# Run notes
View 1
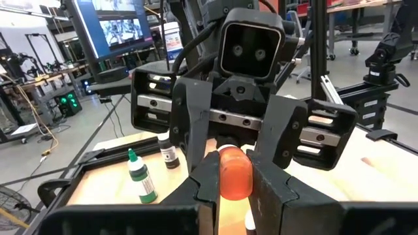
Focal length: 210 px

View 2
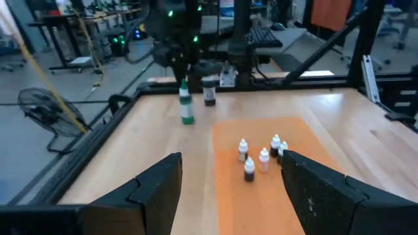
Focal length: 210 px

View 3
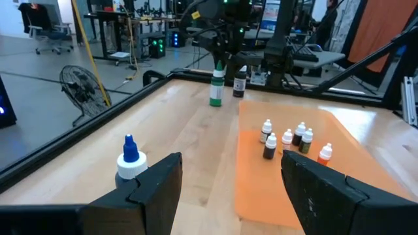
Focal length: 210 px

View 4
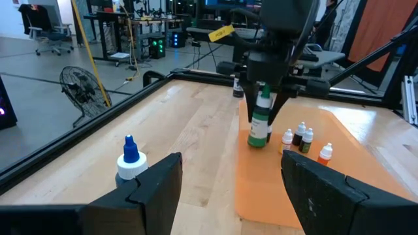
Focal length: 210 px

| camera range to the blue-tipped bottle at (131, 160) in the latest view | 0.6 ft |
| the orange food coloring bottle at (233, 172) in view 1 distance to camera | 0.3 ft |
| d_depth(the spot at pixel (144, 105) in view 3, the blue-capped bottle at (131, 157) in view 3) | 1.2 ft |
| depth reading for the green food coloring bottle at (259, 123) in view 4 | 1.2 ft |
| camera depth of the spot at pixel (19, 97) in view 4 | 8.2 ft |
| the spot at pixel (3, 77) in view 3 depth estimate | 10.0 ft |
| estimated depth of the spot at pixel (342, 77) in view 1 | 9.9 ft |
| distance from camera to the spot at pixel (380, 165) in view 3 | 1.3 ft |
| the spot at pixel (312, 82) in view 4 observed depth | 1.0 ft |
